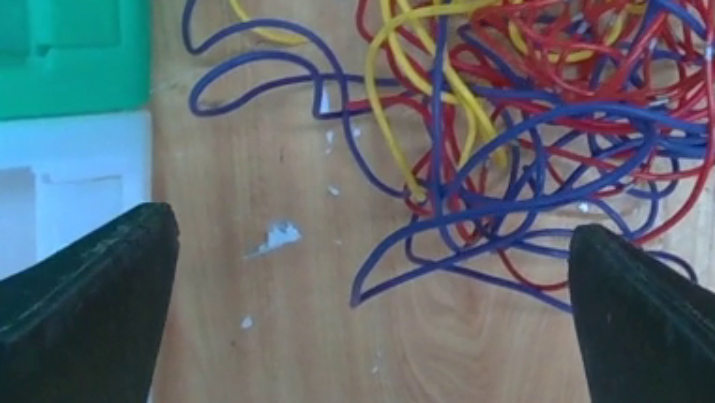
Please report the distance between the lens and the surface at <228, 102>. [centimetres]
22.9 cm from the camera.
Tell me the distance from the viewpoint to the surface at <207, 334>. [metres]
Around 0.246 m.
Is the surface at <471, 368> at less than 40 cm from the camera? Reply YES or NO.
YES
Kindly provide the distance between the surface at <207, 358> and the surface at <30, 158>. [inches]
Best guess: 3.6 in.
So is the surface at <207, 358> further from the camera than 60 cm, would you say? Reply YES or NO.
NO
